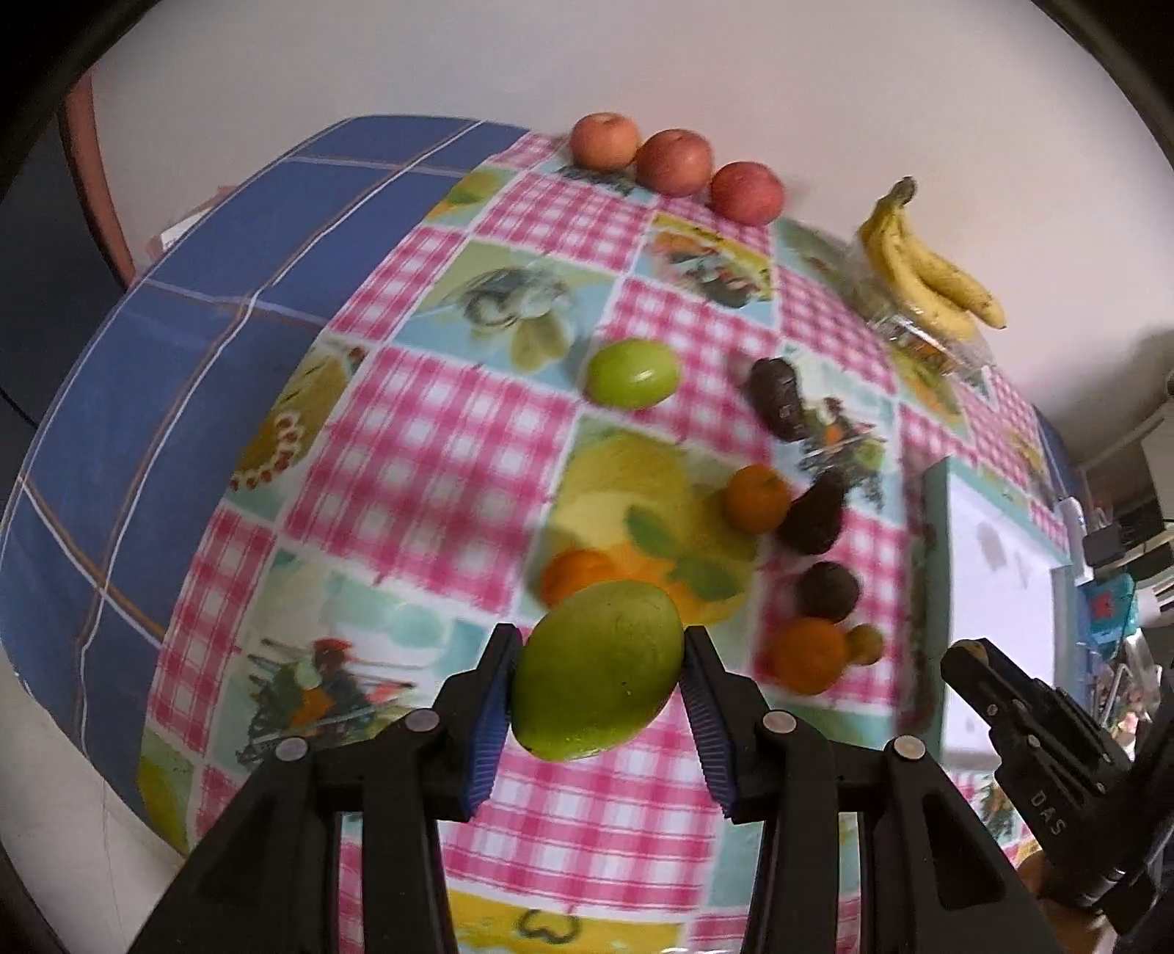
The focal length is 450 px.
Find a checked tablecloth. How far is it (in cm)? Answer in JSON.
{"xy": [412, 441], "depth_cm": 21.3}
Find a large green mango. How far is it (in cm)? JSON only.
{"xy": [599, 672], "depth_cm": 8.9}
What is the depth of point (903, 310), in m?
0.310
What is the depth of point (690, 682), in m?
0.098
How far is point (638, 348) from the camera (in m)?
0.220
